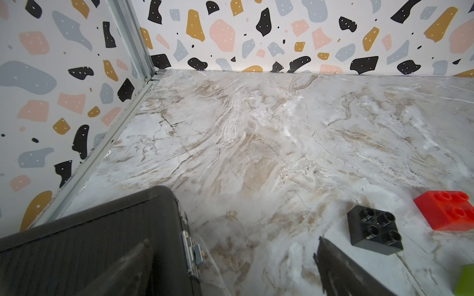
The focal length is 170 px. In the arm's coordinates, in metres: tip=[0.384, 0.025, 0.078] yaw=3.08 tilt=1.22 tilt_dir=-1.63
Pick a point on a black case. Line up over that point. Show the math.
Black case: pixel (76, 238)
Going straight down, the gripper lands at: (234, 273)
Offset right in the picture ≈ -0.106 m
Offset up in the picture ≈ 0.010 m
Picture right, in the arm's axes = (cos(yaw), sin(yaw)) = (cos(3.08), sin(3.08)) = (-0.998, 0.062)
Picture up, in the arm's axes = (-sin(yaw), cos(yaw)) = (-0.062, -0.998)
Move = offset right × picture right + offset up × picture up = -0.106 × (-0.998, 0.062) + 0.010 × (-0.062, -0.998) = (0.105, -0.017) m
New position = tip + move = (0.384, 0.025) + (0.105, -0.017) = (0.489, 0.008) m
Length of the move = √(0.105² + (-0.017)²) = 0.106 m
Lined up before moving (within 0.02 m)? 0.106 ≥ 0.02, so no
